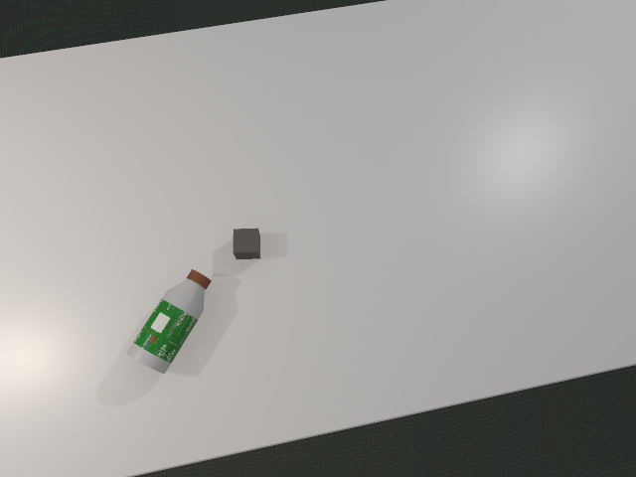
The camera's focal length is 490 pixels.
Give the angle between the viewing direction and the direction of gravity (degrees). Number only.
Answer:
18
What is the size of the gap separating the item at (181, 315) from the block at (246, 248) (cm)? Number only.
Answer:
4.6
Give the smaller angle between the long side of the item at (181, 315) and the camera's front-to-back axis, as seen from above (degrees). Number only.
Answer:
25
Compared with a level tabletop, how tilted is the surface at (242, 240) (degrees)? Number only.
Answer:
0
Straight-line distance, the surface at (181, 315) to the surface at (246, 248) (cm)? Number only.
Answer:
12.1
